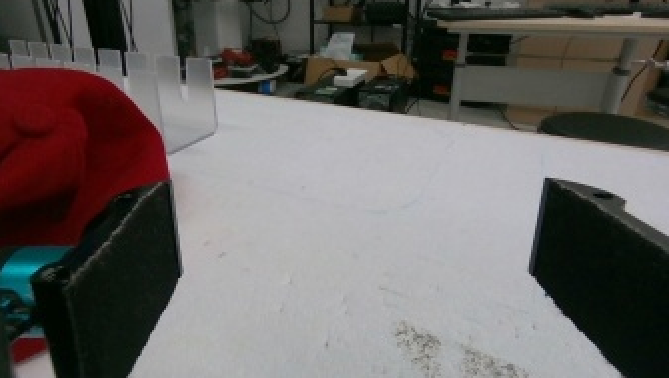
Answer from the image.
Question: Pick the farther one: the dividers at (156, 81) or the cap at (6, 167).
Answer: dividers

Question: Please report the distance between the lens and pixel (64, 261). Measure in centimeters.
Answer: 6.1

Question: The dividers at (156, 81) is how far from the cap at (6, 167) in centimeters?
Answer: 16.7

Question: From where this photo was taken, how far away is pixel (528, 345) in centimeters?
Answer: 17.6

